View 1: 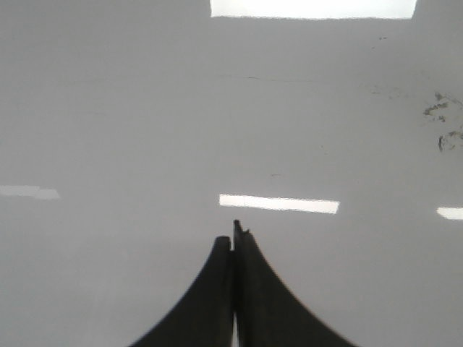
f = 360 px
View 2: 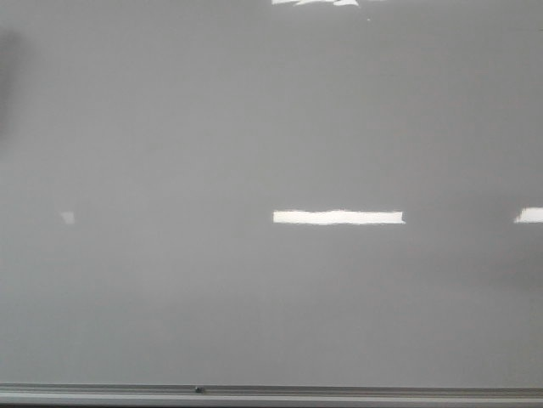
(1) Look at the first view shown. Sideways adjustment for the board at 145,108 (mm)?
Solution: 90 millimetres left.
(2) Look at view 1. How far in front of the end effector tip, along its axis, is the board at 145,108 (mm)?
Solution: 260 millimetres.
